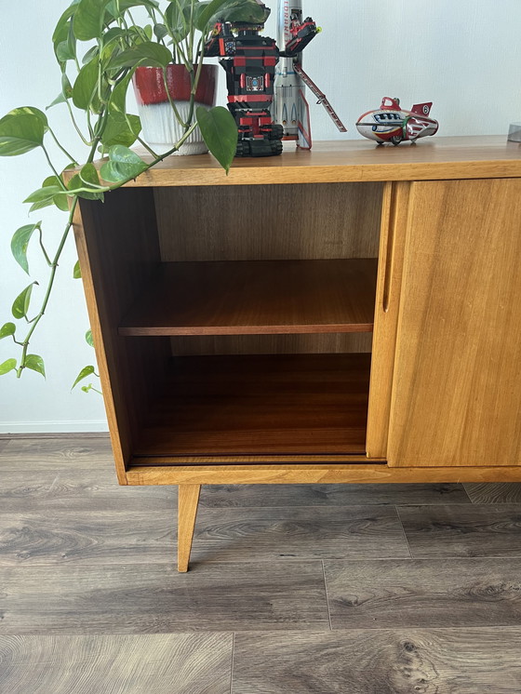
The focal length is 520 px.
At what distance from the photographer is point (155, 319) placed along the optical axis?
2.81ft

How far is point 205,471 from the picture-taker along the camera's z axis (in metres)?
0.89

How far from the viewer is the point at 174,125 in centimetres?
78

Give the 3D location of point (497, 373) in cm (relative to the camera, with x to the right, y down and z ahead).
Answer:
(36, 4, 80)

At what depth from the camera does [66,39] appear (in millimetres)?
694

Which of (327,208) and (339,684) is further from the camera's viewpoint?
(327,208)

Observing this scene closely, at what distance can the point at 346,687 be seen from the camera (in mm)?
795

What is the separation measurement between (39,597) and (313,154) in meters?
0.91

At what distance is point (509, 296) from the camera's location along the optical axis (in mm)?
746

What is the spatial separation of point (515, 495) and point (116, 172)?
3.53 ft

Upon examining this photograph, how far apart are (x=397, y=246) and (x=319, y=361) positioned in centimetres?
49

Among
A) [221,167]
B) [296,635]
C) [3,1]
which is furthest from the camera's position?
[3,1]

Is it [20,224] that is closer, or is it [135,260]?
[135,260]

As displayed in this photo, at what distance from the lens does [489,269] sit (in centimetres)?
73

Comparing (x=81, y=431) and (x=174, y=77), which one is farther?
(x=81, y=431)

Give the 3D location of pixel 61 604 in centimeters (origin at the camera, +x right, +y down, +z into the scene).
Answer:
(-36, 46, 94)

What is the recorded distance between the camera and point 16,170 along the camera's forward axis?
3.86 feet

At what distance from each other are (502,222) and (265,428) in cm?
52

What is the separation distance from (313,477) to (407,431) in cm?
17

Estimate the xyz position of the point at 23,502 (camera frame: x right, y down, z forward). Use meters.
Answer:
(-0.54, 0.36, 1.20)

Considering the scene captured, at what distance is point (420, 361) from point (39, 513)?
0.89 m

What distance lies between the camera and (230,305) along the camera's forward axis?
2.96 ft

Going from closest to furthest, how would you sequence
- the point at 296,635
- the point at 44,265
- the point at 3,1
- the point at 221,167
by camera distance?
the point at 221,167 → the point at 296,635 → the point at 3,1 → the point at 44,265
